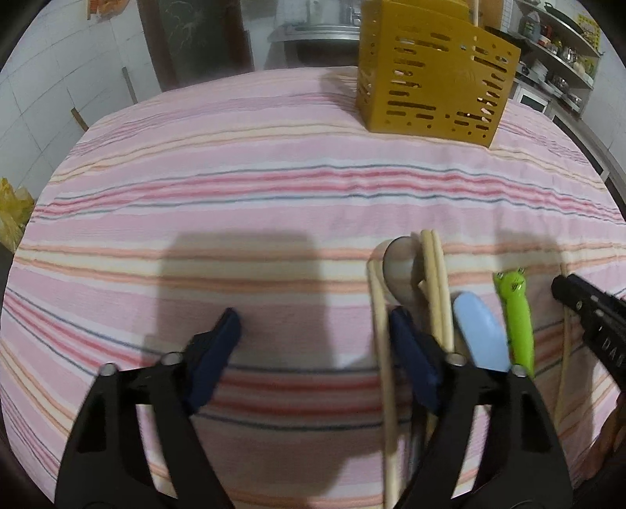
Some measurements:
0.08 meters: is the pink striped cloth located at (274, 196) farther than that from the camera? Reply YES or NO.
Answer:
YES
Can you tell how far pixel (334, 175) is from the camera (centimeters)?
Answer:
About 16.8 centimeters
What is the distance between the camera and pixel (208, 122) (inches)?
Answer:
About 8.6 inches
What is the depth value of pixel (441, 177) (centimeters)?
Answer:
About 16.6 centimeters
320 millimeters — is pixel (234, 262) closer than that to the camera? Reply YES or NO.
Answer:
YES
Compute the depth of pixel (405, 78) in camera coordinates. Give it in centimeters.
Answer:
About 15.7 centimeters
